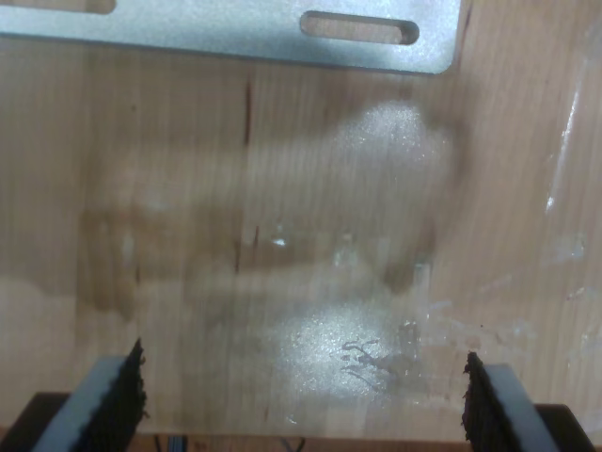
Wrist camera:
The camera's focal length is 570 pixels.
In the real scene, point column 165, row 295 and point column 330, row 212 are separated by 5.4 centimeters, point to point.
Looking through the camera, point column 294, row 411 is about 17.9 centimeters away.
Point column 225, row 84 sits 15.5 centimeters from the camera.
